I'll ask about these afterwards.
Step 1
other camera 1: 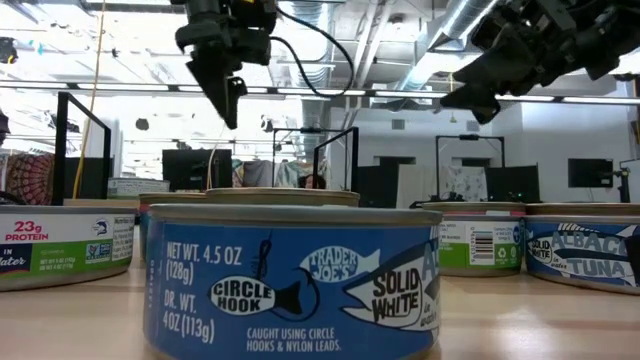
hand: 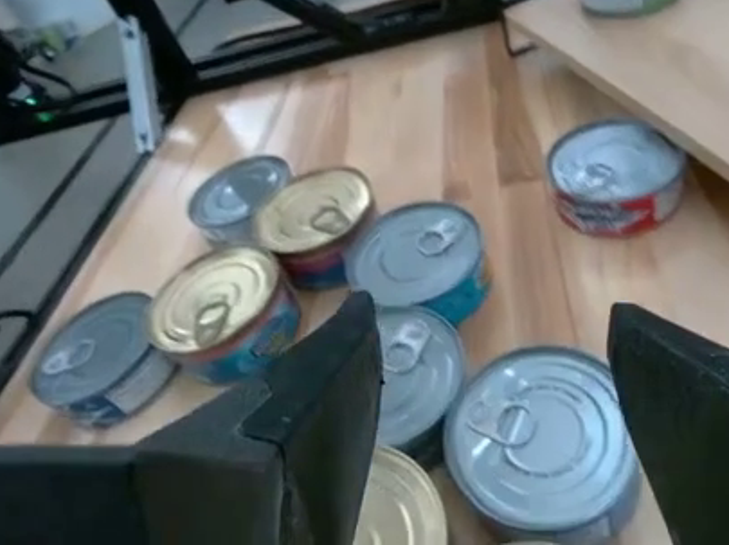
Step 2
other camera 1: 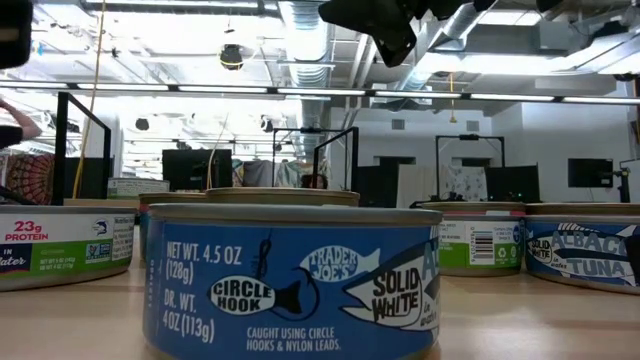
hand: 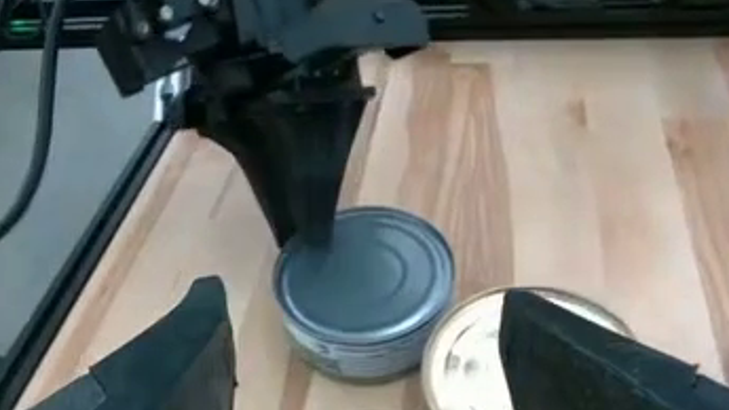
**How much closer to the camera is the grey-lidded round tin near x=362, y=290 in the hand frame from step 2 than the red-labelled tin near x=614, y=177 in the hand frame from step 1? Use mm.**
52mm

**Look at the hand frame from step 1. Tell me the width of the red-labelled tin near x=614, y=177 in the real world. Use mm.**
80mm

